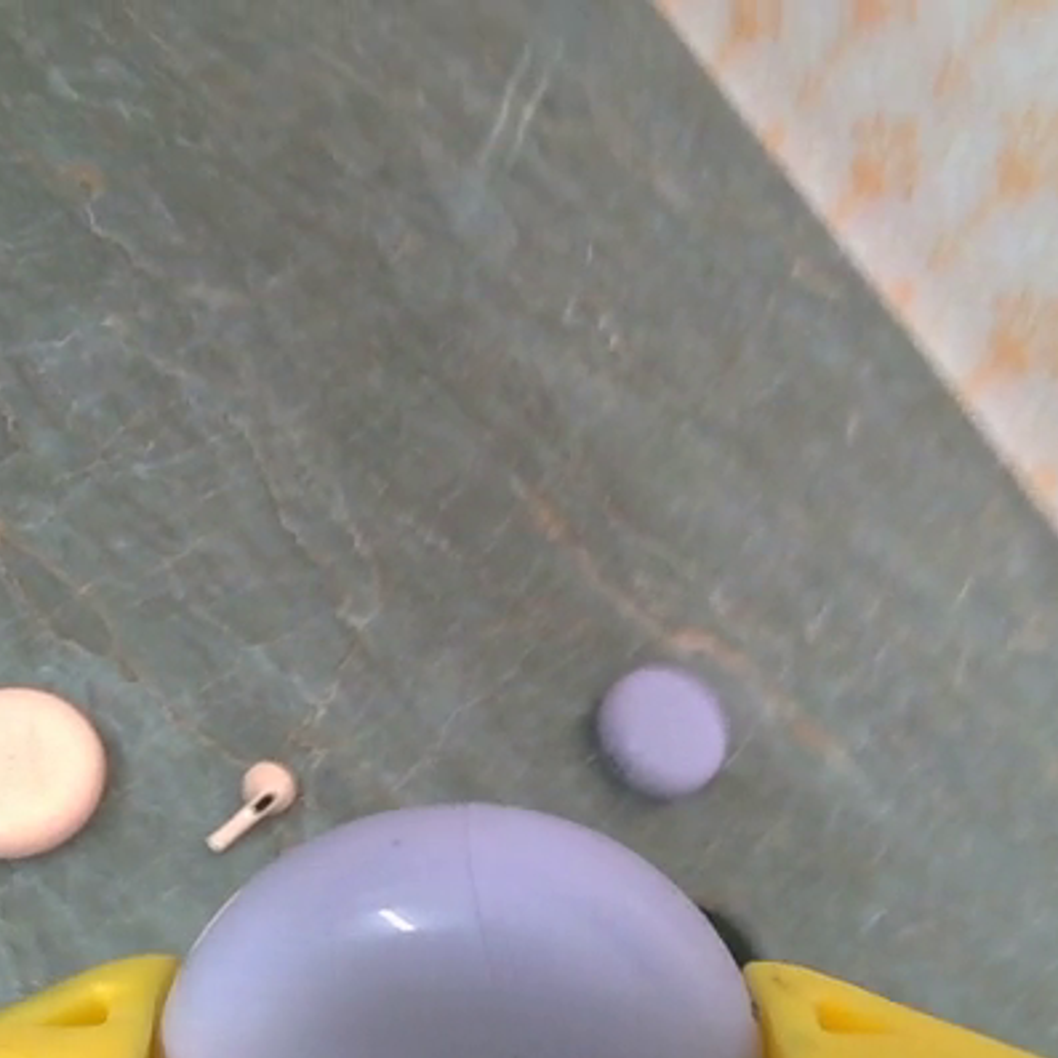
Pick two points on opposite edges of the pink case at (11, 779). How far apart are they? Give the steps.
Actual span ~ 4.8 cm
Edge pixels: (11, 688), (11, 859)
Span in the image = 859 - 688 = 171 px
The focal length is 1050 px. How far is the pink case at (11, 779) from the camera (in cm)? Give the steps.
Distance = focal length * actual span / span in the image = 1050 * 4.8 / 171 = 29.5 cm
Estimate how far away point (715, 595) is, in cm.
44.5
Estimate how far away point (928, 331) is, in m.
0.616
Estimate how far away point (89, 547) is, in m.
0.350
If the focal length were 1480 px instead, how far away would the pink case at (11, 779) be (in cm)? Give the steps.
Distance = focal length * actual span / span in the image = 1480 * 4.8 / 171 = 41.5 cm
